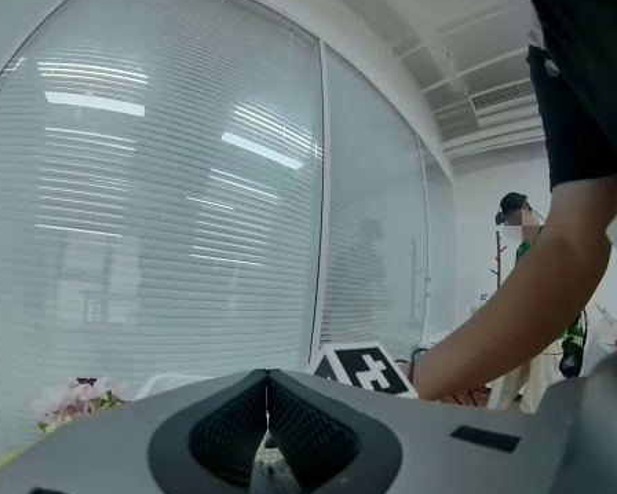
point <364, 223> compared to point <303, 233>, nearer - point <303, 233>
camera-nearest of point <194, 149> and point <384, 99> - point <194, 149>
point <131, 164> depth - 36.5 centimetres
